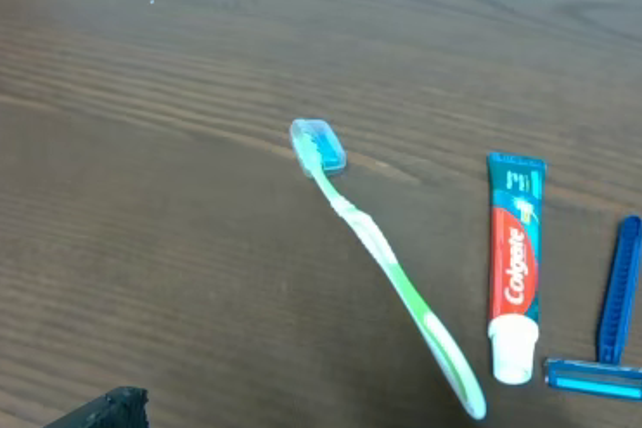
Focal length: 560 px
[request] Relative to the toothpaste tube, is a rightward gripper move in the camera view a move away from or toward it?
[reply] toward
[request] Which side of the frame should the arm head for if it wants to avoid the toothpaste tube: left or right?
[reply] left
